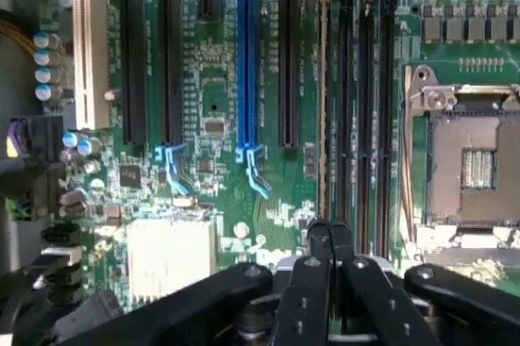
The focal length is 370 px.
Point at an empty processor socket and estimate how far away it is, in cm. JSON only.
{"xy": [480, 161], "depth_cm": 18.6}
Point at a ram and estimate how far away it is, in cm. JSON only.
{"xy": [324, 101], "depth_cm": 18.8}
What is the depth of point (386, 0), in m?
0.172
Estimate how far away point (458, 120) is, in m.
0.185
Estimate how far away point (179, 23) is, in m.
0.193
